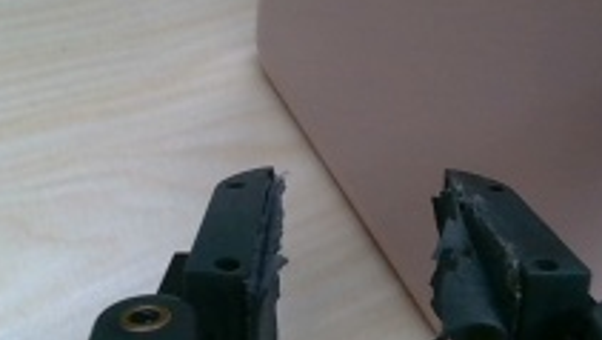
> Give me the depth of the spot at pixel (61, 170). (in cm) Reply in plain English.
Looks like 18.8 cm.
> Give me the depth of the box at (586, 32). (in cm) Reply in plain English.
Looks like 11.0 cm.
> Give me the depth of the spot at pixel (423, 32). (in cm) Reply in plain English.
Looks like 13.4 cm.
